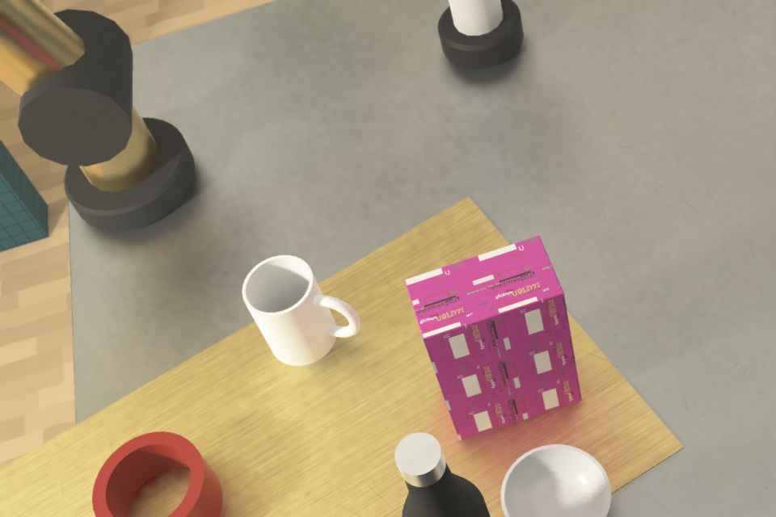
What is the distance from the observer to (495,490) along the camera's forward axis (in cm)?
94.1

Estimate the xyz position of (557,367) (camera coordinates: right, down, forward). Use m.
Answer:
(0.138, 0.089, 0.922)

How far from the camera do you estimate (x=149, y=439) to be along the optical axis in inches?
38.89

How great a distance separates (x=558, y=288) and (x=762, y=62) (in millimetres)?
461

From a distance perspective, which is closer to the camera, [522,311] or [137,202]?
[522,311]

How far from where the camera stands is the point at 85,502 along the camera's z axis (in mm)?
1021

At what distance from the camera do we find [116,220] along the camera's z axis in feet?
3.919

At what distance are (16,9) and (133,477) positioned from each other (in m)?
0.437

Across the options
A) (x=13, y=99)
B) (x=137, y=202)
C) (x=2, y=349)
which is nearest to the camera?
(x=137, y=202)

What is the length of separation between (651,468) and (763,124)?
388mm

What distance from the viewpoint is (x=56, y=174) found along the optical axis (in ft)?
8.441

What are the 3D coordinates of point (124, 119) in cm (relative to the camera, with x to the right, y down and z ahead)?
(-25.6, -13.6, 110.0)

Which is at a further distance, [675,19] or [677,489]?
[675,19]

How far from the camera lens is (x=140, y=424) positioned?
1058 mm

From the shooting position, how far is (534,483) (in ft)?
3.051

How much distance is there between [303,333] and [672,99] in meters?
0.454

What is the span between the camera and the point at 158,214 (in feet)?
3.949
